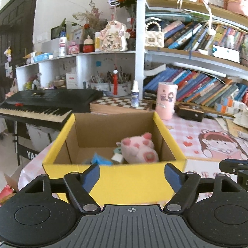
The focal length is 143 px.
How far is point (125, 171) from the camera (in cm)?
20.8
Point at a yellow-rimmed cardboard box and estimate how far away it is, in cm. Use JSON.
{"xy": [112, 183], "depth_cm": 21.9}
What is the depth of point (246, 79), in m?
0.658
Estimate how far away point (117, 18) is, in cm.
69.8
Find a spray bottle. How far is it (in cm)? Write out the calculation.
Position in the image: (135, 93)
Edges: (135, 107), (135, 80)
Size in the image = 107 - 80 = 27 px
Actual size: about 12.1 cm
Depth = focal length * actual size / size in the image = 143 * 12.1 / 27 = 64.1 cm
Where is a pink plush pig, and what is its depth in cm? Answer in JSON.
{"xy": [138, 147], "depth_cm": 33.1}
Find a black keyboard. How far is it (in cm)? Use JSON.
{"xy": [42, 103], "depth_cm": 72.2}
